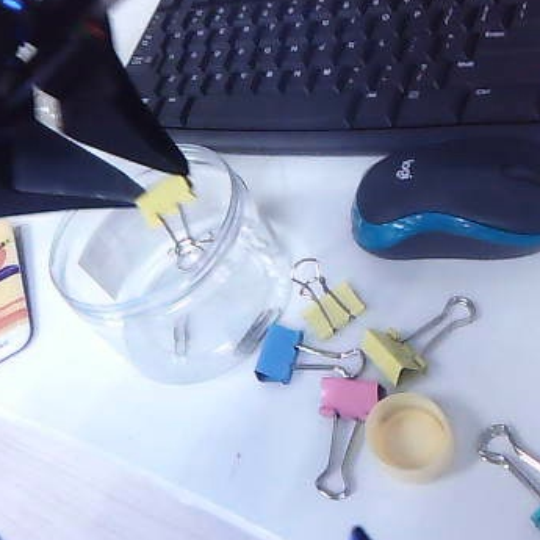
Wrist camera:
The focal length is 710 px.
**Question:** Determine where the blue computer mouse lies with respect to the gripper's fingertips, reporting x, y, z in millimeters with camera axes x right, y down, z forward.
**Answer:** (98, -65, 209)

